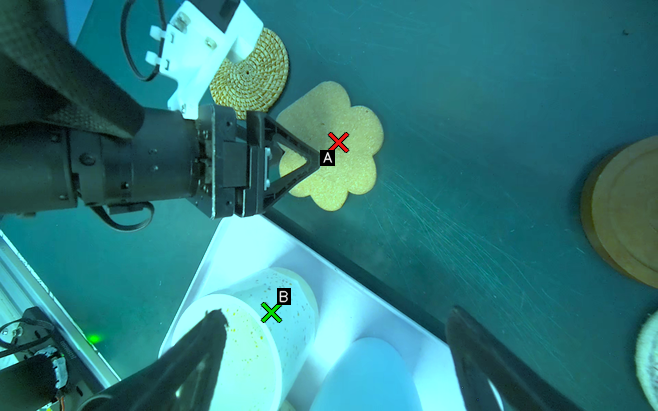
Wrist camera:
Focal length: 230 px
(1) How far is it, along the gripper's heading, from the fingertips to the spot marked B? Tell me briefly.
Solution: Still 1.9 inches.
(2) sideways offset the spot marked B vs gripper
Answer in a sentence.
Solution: I'd say 1.6 inches to the left.
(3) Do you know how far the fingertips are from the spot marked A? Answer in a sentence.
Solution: The spot marked A is 6.9 inches away.
